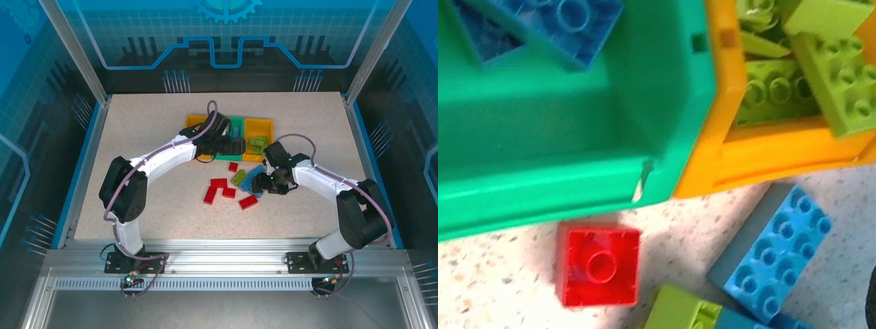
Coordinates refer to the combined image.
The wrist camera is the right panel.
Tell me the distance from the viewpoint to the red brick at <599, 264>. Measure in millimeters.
About 198 millimetres.

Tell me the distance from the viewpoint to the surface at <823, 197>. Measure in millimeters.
About 268 millimetres.

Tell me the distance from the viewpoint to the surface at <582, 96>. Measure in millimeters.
About 211 millimetres.

